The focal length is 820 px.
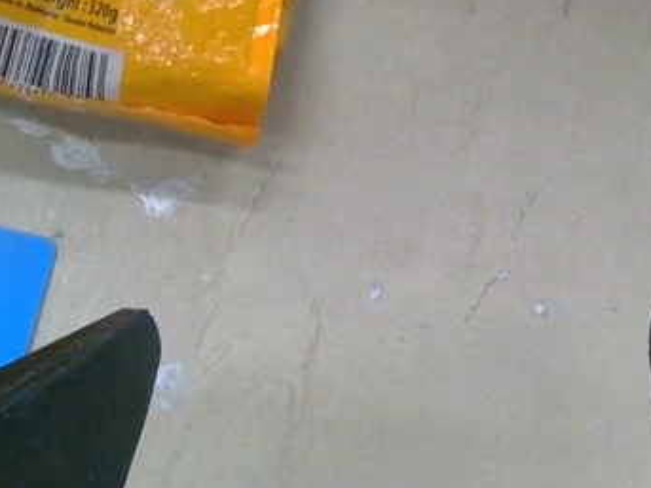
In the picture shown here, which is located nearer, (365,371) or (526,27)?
(365,371)

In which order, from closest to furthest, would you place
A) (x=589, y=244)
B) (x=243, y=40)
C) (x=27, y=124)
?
1. (x=243, y=40)
2. (x=27, y=124)
3. (x=589, y=244)

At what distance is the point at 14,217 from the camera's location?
311 millimetres

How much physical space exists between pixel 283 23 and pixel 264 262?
94 millimetres

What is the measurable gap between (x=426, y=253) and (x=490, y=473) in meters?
0.09

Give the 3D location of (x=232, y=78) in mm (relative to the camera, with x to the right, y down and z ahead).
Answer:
(-29, -53, 264)

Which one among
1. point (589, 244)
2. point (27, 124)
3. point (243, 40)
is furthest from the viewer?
point (589, 244)

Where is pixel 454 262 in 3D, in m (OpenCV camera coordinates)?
(0.054, 0.008, 0.332)

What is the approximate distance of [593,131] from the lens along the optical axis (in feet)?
1.14

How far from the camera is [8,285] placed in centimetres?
30.7

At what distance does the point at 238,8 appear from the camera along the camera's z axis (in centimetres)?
26.2

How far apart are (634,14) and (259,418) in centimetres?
24.2

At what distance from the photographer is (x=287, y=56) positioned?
0.33 metres

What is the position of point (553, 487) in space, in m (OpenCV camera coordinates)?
(0.093, 0.099, 0.329)

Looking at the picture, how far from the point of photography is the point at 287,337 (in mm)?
320

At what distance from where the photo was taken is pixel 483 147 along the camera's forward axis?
0.34 meters

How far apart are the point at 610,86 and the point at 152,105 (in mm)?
202

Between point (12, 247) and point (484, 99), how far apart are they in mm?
191

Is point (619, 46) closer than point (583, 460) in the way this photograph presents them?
No

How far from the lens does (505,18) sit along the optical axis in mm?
347

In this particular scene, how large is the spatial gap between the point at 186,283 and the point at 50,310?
0.05 metres

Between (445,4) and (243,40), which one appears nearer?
(243,40)

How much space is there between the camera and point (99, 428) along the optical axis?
13.1 cm
